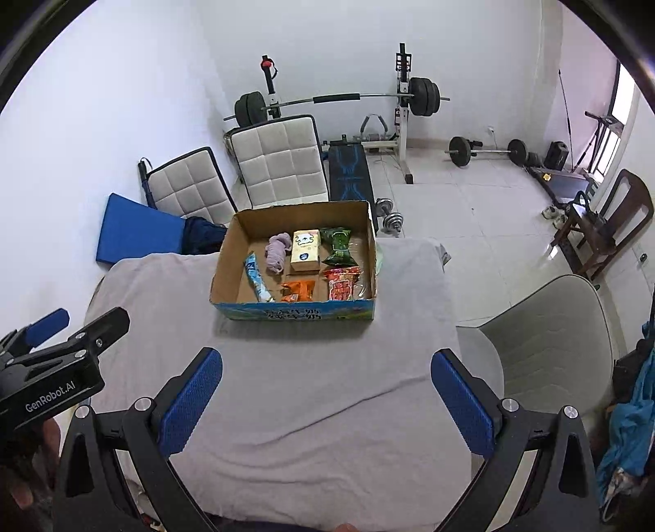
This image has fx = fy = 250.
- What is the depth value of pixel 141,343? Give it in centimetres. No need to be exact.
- 47 centimetres.
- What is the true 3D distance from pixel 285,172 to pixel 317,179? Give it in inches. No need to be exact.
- 6 inches.
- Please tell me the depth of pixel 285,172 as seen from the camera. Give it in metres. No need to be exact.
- 1.09 metres.
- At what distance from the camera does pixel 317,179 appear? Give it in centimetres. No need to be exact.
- 112 centimetres.
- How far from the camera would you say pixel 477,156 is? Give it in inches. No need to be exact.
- 78 inches.
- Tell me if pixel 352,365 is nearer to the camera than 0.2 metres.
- No.
